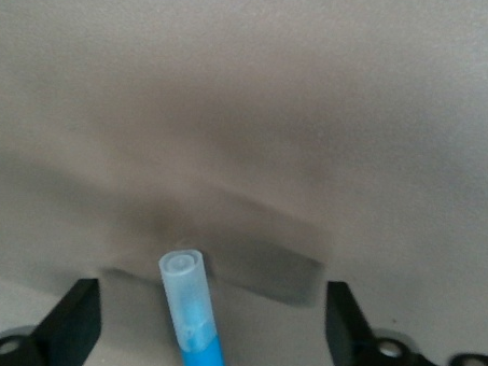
**In this image, how far are the gripper's fingertips from the blue marker at (183, 275)?**
around 0.9 inches

